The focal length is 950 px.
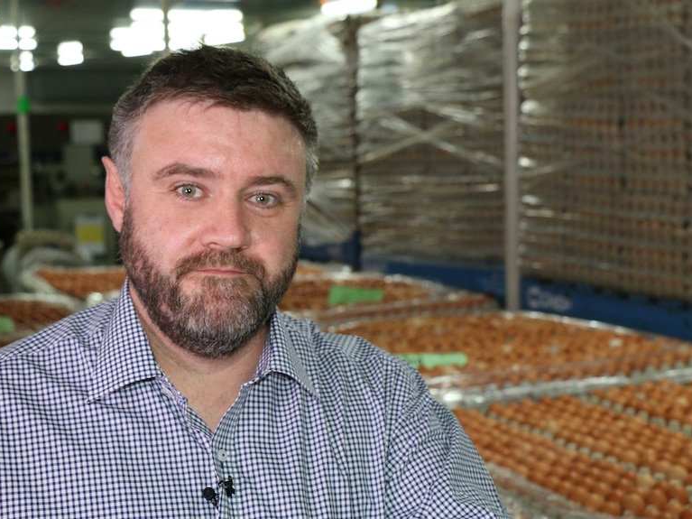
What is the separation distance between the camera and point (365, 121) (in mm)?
5918

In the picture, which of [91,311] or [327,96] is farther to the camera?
[327,96]

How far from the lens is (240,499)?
154cm

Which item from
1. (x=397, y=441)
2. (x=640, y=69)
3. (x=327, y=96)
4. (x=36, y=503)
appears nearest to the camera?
(x=36, y=503)

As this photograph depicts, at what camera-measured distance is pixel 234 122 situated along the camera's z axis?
1.56 metres

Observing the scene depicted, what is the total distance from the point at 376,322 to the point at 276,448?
2964 millimetres

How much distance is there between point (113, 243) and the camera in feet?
30.9

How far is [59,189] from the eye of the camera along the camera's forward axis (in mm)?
9186

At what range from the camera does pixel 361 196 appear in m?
6.11

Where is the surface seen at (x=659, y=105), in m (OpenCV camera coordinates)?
(1.29, -0.63, 3.89)

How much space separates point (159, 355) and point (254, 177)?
359 millimetres

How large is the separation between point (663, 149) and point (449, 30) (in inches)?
66.6

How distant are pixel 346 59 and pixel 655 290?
2.78 m

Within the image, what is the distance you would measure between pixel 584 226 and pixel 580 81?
0.66m

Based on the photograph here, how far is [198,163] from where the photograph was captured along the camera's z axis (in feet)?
5.02

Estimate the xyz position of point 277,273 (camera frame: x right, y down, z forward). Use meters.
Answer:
(-0.12, 0.02, 1.61)

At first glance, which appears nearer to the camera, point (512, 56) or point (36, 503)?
point (36, 503)

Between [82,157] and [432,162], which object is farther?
[82,157]

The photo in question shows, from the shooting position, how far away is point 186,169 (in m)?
1.53

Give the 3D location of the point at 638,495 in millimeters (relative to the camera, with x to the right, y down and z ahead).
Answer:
(751, 605, 2428)

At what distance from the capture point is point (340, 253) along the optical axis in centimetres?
643

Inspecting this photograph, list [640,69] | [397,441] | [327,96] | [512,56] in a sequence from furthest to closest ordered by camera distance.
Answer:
[327,96] > [512,56] > [640,69] > [397,441]

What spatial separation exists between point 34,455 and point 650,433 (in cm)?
212
